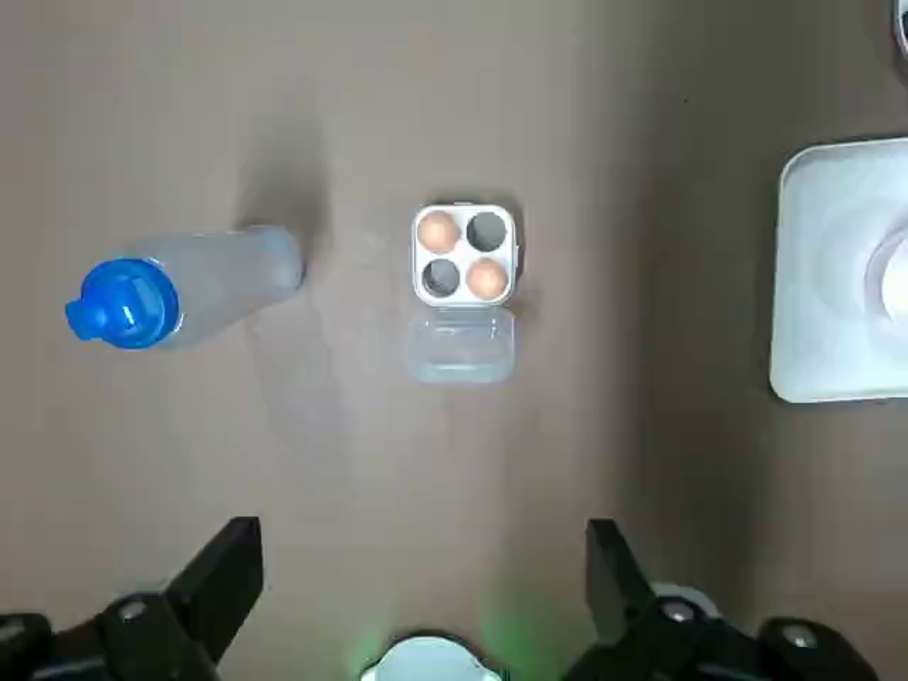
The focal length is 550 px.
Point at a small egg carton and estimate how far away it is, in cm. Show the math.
Location: (487, 227)
Endpoints: (412, 255), (517, 255)
Apparent span = 517 - 412 = 105 px
Actual span ~ 10.7 cm
Depth = focal length * actual span / apparent span = 550 * 10.7 / 105 = 56.0 cm
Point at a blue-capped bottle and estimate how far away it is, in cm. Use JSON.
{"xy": [175, 290], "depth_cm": 38.0}
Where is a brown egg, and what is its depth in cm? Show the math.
Location: (487, 277)
Endpoints: (473, 265), (501, 294)
Apparent span = sqrt((501 - 473)**2 + (294 - 265)**2) = 40 px
Actual span ~ 4.0 cm
Depth = focal length * actual span / apparent span = 550 * 4.0 / 40 = 55.0 cm
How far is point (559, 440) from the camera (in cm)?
63.8
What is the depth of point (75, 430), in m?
0.674
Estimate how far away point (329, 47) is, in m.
0.548
